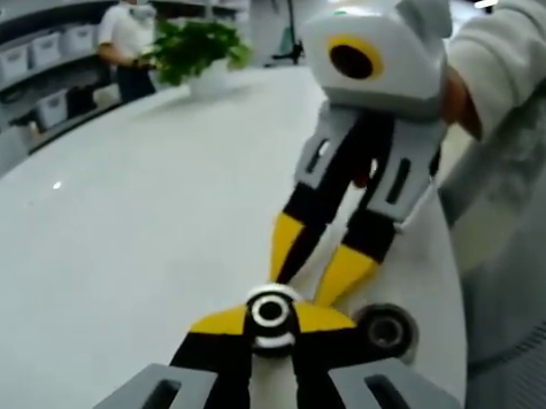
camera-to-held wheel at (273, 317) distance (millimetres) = 123
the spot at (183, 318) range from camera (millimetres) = 141
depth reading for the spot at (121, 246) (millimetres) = 198
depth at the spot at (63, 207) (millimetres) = 262
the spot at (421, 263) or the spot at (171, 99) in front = spot at (421, 263)
